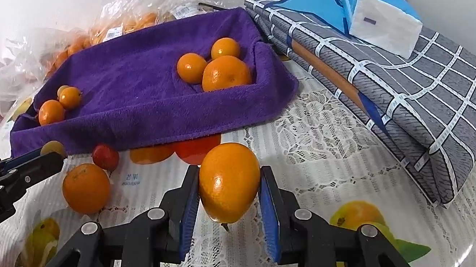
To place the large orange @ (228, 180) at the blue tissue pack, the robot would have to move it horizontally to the right in the image.
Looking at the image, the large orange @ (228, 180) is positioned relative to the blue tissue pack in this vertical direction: down.
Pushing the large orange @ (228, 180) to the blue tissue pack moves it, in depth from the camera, farther
